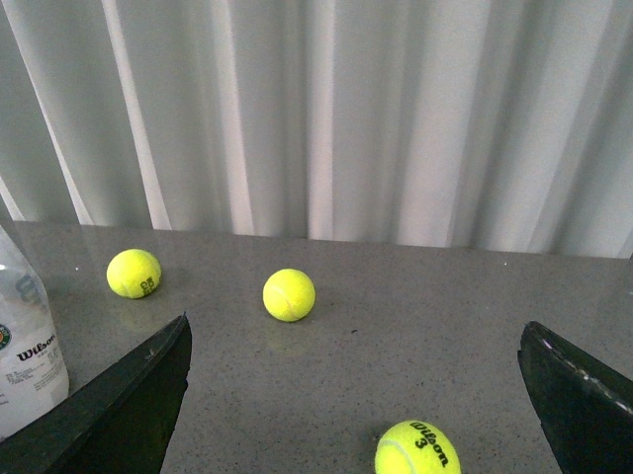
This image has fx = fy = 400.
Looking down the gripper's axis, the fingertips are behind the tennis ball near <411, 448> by 4.2in.
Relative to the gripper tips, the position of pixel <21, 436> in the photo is lower.
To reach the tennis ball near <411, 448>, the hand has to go right.
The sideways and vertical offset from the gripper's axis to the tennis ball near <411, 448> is 2.6in to the right and 8.7in down.
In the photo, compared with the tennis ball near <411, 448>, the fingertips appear higher.
